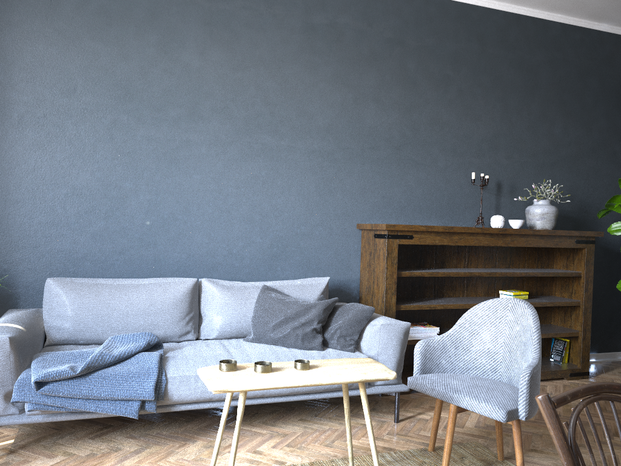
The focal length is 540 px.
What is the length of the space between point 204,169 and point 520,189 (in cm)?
262

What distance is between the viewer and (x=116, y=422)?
303cm

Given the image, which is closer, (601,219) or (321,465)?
(321,465)

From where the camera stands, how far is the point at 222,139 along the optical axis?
12.0 ft

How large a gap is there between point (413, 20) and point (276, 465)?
3301 mm

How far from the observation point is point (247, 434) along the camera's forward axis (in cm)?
291

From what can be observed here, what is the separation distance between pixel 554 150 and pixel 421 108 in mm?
1343

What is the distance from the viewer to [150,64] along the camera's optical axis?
3.47m

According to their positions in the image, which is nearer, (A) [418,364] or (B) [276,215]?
(A) [418,364]

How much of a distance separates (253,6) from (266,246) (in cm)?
165

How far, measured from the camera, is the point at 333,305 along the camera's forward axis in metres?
3.26

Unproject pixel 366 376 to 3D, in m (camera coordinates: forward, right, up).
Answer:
(2.14, 0.22, -0.54)

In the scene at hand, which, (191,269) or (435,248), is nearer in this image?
(191,269)

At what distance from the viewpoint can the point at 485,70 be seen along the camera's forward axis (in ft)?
14.3

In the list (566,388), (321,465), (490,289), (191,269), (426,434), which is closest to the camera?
(321,465)

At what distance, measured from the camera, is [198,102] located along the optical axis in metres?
3.58

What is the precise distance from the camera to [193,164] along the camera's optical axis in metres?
3.58

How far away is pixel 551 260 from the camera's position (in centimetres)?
458

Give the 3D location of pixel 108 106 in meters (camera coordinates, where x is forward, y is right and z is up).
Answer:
(3.39, -1.27, 0.85)

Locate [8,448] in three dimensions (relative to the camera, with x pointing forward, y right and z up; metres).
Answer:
(2.63, -1.48, -1.01)

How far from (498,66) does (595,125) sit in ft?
3.71

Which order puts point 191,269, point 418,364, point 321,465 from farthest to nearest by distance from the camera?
point 191,269 → point 418,364 → point 321,465

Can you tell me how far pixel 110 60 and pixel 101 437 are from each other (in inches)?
88.4
